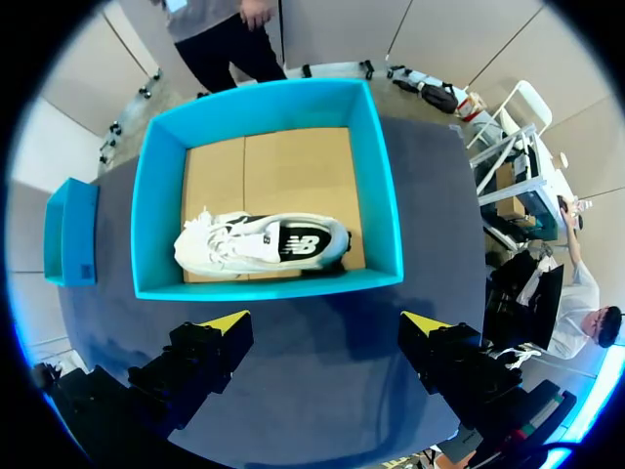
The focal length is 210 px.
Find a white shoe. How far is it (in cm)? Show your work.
Position in the image: (259, 245)
Endpoints: (261, 273), (263, 215)
Apparent span = sqrt((263 - 261)^2 + (273 - 215)^2) = 58 px
True span: about 7.6 cm
Distance from the camera = focal length * true span / apparent span = 210 * 7.6 / 58 = 27.5 cm
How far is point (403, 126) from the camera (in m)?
0.40
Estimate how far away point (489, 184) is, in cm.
96.5
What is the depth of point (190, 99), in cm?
106.3
